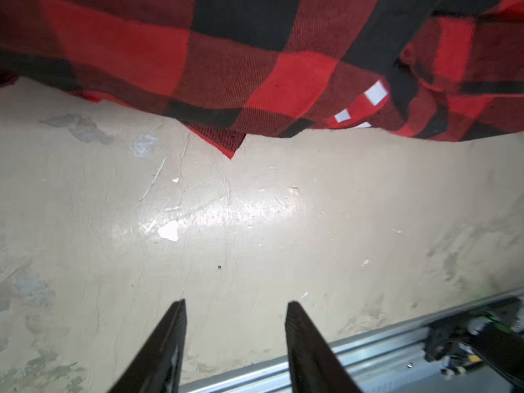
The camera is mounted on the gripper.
Before grasping the shirt at <240, 48>, what lateral and vertical alignment move is needed? I need it in inches. Format: JSON Use signs: + is right and up. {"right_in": 0.1, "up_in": 3.5}
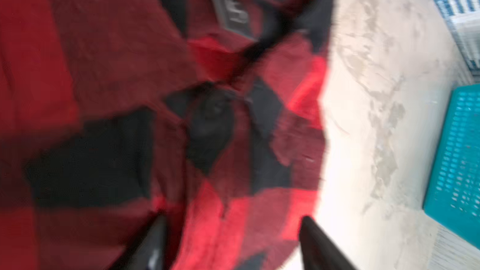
Before grasping the shirt at <110, 77>, what lateral and vertical alignment move is needed? I need it in inches. Format: JSON Positive means right and up. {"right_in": -1.3, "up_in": 2.7}
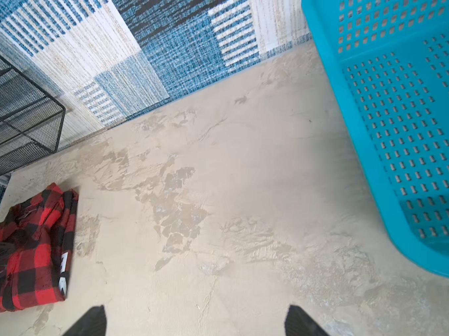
Before grasping the teal plastic basket at <413, 137>, what lateral and vertical alignment move is needed? I need it in inches. Format: JSON Positive means right and up. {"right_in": 10.3, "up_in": 1.0}
